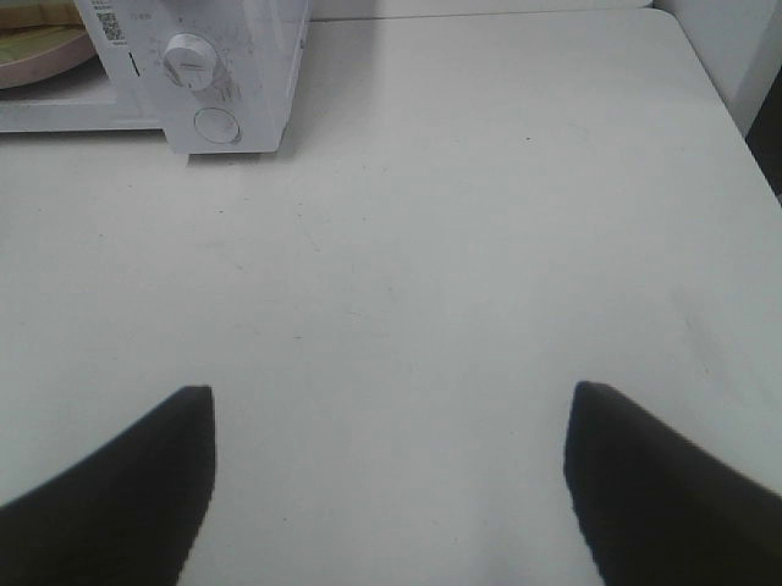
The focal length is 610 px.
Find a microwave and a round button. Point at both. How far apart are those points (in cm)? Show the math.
Microwave: pixel (199, 70), depth: about 44.5 cm
Round button: pixel (215, 125), depth: about 50.3 cm
Difference across the image: about 2.6 cm
Depth difference = 50.3 - 44.5 = 5.8 cm
Total distance = sqrt(difference across the image^2 + depth difference^2) = sqrt(2.6^2 + 5.8^2) = 6.4 cm
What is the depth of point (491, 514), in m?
0.34
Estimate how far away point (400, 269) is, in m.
0.46
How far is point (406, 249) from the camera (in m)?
0.47
